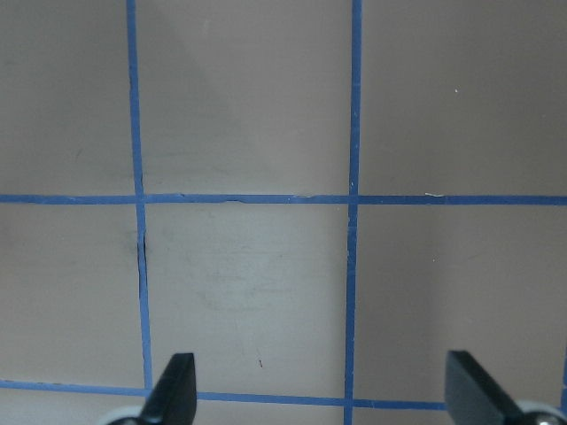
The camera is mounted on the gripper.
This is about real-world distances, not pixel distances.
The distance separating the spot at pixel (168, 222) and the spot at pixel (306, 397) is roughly 261 mm.
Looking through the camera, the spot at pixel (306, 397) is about 483 mm away.
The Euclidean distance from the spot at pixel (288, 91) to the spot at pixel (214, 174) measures 122 mm.
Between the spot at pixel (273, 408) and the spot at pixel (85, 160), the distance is 365 mm.
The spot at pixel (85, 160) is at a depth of 469 mm.
